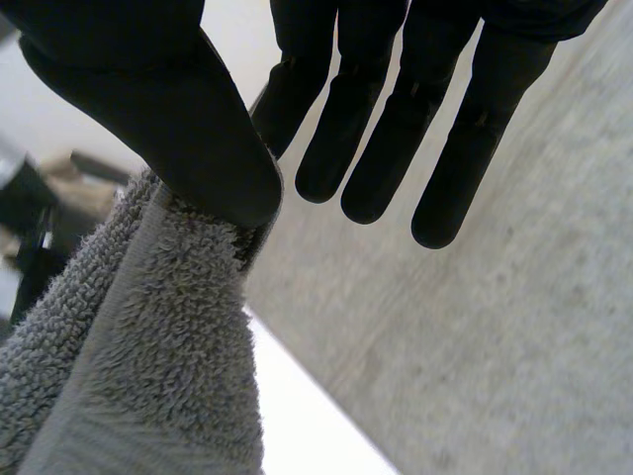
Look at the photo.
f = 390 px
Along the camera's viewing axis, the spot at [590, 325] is 55.4 cm out.
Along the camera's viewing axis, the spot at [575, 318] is 56.5 cm out.
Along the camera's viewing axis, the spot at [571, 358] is 55.7 cm out.
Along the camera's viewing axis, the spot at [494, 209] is 64.8 cm out.
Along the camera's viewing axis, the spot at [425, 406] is 64.1 cm out.
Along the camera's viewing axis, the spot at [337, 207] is 79.4 cm out.
